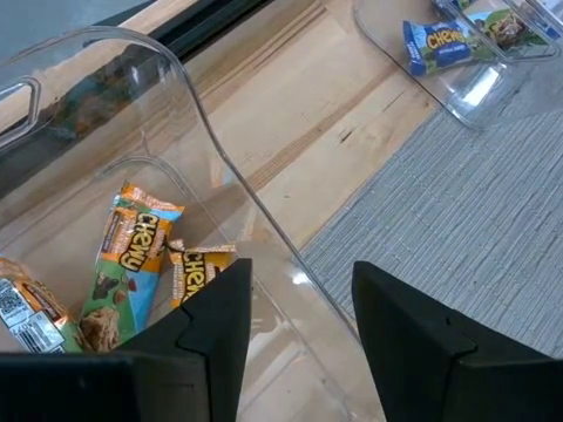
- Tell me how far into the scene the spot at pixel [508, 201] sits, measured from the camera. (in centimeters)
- Depth: 29.4 cm.
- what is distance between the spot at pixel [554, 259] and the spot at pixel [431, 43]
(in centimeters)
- roughly 19.0 cm
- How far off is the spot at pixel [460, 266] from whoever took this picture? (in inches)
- Somewhere near 10.8 in.
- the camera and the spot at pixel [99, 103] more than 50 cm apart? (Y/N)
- N
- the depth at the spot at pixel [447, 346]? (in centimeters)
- That's 6.2 cm.
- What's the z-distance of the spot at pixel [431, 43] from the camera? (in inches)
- It's 11.2 in away.
